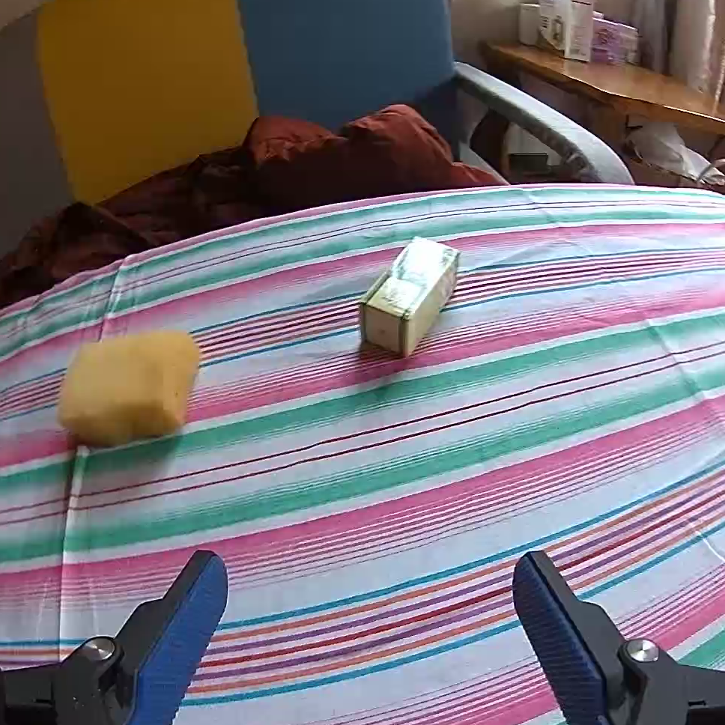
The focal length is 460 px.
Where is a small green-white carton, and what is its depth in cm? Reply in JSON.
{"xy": [410, 293], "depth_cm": 24.3}
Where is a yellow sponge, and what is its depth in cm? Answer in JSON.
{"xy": [129, 386], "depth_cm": 20.8}
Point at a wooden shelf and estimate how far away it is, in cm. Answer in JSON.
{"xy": [619, 83], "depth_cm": 61.8}
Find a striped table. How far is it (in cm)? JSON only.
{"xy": [604, 431], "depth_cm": 22.1}
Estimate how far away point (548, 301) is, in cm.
27.8
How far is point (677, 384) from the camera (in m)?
0.236
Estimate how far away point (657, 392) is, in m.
0.233
